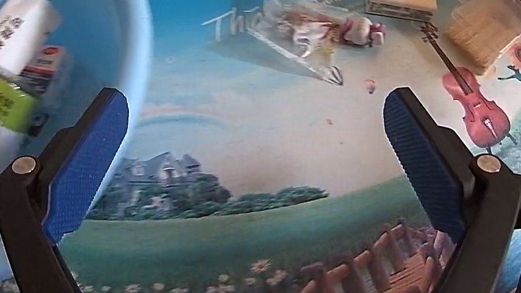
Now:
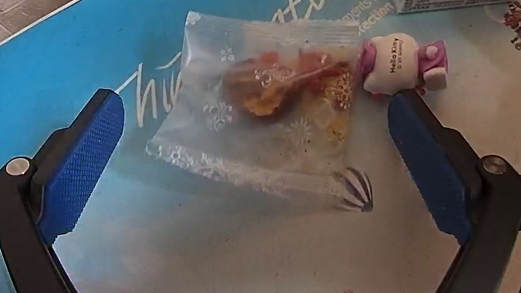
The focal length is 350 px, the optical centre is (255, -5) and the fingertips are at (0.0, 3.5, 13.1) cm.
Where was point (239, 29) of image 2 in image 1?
out of view
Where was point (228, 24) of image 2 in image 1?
out of view
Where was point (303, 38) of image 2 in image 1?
[322, 10]
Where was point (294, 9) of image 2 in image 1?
[317, 0]
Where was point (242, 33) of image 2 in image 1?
[296, 0]
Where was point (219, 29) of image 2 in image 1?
out of view
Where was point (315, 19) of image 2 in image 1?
[328, 5]
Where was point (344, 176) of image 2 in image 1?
[331, 68]
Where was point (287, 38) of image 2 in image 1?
[315, 8]
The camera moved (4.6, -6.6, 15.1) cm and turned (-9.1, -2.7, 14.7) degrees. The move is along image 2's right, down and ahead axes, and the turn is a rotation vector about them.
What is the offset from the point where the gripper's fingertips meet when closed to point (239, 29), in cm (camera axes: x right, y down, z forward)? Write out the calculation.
In image 1: out of view, so can't triangulate
Depth ≈ 13.9 cm
Right of the camera = (x - centre x) · depth / focal length = (239 - 255) · 13.9 / 350 = -0.6 cm
Down from the camera = (y - centre y) · depth / focal length = (29 - (-5)) · 13.9 / 350 = 1.4 cm
Offset = (right, down, depth) - fingertips = (-0.6, 1.4, 13.9) - (0.0, 3.5, 13.1) = (-0.6, -2.1, 0.8) cm
Between the fingers? maybe
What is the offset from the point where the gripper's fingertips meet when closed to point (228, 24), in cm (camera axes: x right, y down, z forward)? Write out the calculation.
In image 1: out of view, so can't triangulate
Depth ≈ 14.0 cm
Right of the camera = (x - centre x) · depth / focal length = (228 - 255) · 14.0 / 350 = -1.1 cm
Down from the camera = (y - centre y) · depth / focal length = (24 - (-5)) · 14.0 / 350 = 1.2 cm
Offset = (right, down, depth) - fingertips = (-1.1, 1.2, 14.0) - (0.0, 3.5, 13.1) = (-1.1, -2.3, 0.9) cm
Between the fingers? no
